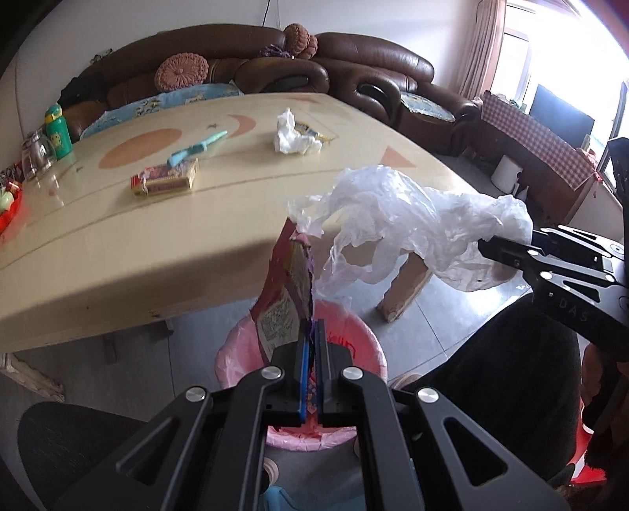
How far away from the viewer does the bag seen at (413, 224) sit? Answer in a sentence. From where the picture was taken, the bag seen at (413, 224) is about 13.8 centimetres away.
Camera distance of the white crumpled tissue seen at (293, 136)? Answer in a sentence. The z-distance from the camera to the white crumpled tissue seen at (293, 136) is 36.4 centimetres.
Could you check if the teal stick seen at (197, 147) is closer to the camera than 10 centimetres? Nope.
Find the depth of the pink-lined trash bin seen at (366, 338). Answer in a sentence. Relative to the camera, the pink-lined trash bin seen at (366, 338) sits at a depth of 39.3 centimetres.
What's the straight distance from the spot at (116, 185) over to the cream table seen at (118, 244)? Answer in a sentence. The cream table seen at (118, 244) lies at a distance from the spot at (116, 185) of about 16.7 centimetres.
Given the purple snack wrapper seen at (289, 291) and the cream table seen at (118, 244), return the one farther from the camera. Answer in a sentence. As for the purple snack wrapper seen at (289, 291) and the cream table seen at (118, 244), the farther away is the cream table.
